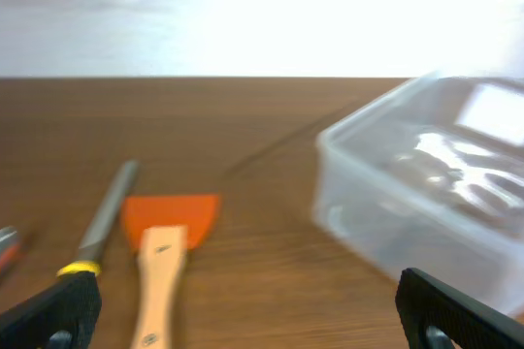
Operator: Suppose the arm on whichever side of the frame is closer handles the container seen at [438, 194]. Is that the left-side arm?
Robot: No.
Operator: Does the orange-bladed scraper come after or before the image centre in a right-to-left scan?
Robot: After.
Operator: Does the orange-bladed scraper come before or after the image centre in a right-to-left scan?
Robot: After.
Operator: If the container seen at [438, 194] were knocked straight sideways toward the closer of the photo's left and right edges, which edge would it head for, right or left?
Robot: Right.
